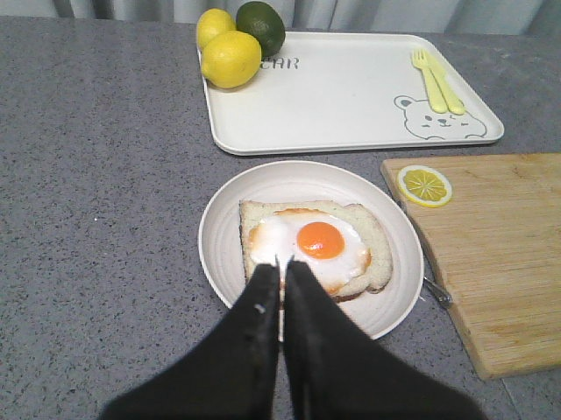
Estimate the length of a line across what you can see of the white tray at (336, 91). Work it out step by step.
Physical span: about 37.5 cm
Opposite edges: (206, 96), (468, 84)
Span in pixels = sqrt((468 - 206)^2 + (96 - 84)^2) = 262 px
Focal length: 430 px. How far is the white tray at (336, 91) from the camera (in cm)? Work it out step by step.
Distance from the camera = focal length * physical span / span in pixels = 430 * 37.5 / 262 = 61.5 cm
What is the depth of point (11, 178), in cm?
41.1
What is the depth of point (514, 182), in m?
0.49
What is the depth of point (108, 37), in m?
0.60
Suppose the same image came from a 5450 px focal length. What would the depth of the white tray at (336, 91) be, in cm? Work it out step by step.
Distance from the camera = focal length * physical span / span in pixels = 5450 * 37.5 / 262 = 780.1 cm
